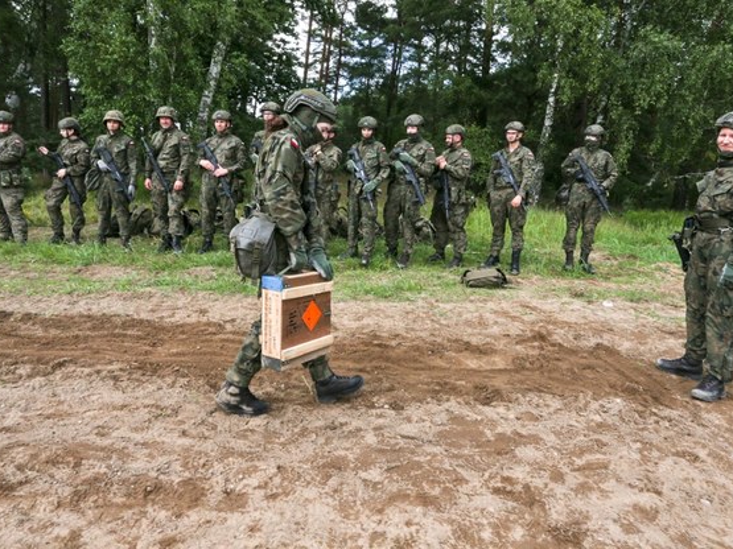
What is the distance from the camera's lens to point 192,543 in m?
2.22

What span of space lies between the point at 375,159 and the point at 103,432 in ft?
20.2

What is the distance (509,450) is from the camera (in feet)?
10.0

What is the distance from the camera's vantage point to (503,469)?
286cm

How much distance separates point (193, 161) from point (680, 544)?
836 centimetres

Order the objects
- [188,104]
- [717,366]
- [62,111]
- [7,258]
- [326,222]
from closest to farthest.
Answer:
1. [717,366]
2. [7,258]
3. [326,222]
4. [188,104]
5. [62,111]

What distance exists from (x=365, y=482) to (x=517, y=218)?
6.15 meters

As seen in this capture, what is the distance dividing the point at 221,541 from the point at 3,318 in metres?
4.49

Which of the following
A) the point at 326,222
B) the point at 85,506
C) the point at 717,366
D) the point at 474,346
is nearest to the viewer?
the point at 85,506

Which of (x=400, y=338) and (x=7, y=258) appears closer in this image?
(x=400, y=338)

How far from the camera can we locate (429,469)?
2.83 metres

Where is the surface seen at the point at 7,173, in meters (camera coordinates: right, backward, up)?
(-6.18, -8.74, 1.74)

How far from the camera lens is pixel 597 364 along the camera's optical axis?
15.0 ft

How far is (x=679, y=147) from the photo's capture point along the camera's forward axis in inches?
637

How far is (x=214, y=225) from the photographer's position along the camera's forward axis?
8.98 metres

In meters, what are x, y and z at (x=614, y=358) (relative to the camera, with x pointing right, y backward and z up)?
(2.38, -4.76, -0.80)

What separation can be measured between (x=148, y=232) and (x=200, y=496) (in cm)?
849

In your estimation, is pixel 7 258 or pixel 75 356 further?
pixel 7 258

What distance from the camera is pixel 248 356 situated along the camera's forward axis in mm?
3357

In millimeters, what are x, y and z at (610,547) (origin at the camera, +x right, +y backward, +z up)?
(1120, -2272, -1250)

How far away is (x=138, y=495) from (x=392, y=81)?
988 inches

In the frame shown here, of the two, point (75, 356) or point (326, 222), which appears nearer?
point (75, 356)

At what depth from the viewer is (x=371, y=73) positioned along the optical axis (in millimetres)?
24812
